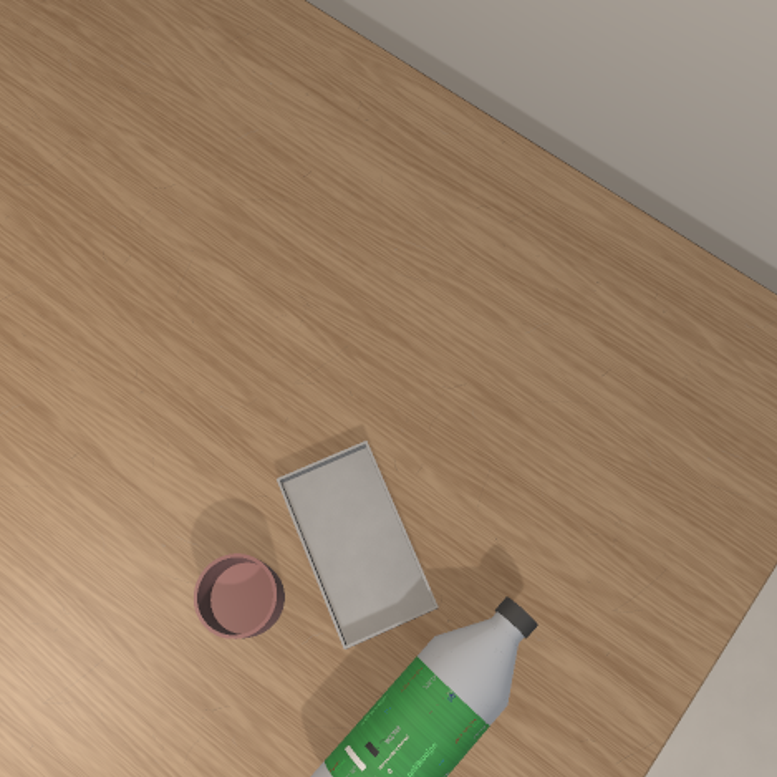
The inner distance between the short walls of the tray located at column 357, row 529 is 13.5 centimeters.
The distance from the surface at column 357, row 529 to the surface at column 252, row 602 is 9.6 centimeters.
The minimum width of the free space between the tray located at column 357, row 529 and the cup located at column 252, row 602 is 2.6 centimeters.
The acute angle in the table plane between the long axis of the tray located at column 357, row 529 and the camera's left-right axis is 67°.
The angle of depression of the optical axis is 75°.
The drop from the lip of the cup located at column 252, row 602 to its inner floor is 3.9 centimeters.
